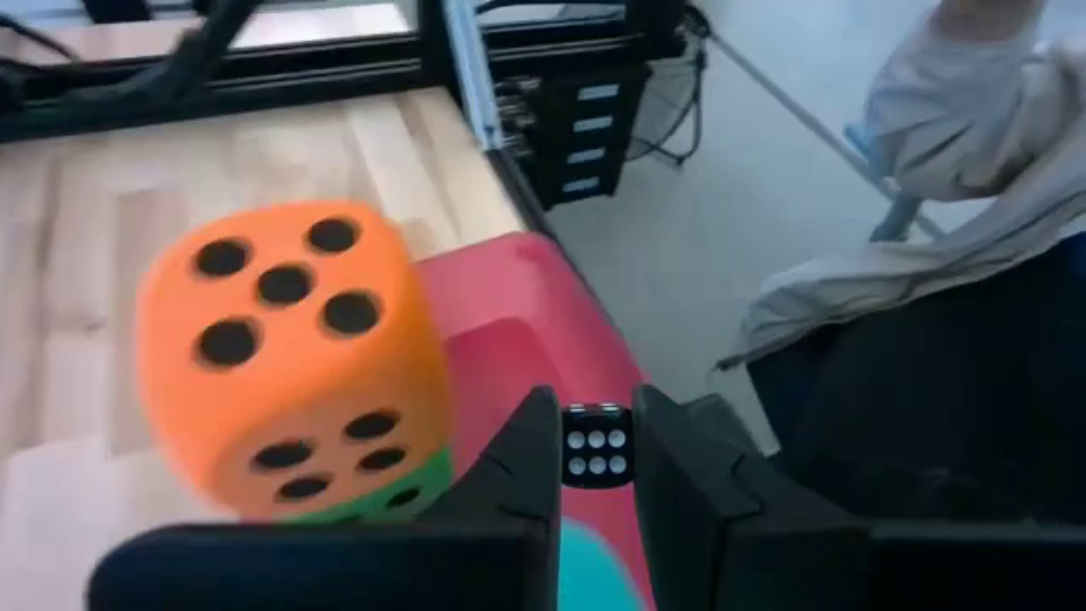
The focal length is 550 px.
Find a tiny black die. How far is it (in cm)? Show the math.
Location: (593, 450)
Endpoints: (598, 404), (598, 487)
Size in pixels = 487 - 404 = 83 px
True size: about 1.5 cm
Depth = focal length * true size / size in pixels = 550 * 1.5 / 83 = 9.9 cm
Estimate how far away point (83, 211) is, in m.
0.381
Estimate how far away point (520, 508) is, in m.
0.061
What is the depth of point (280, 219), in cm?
17.7
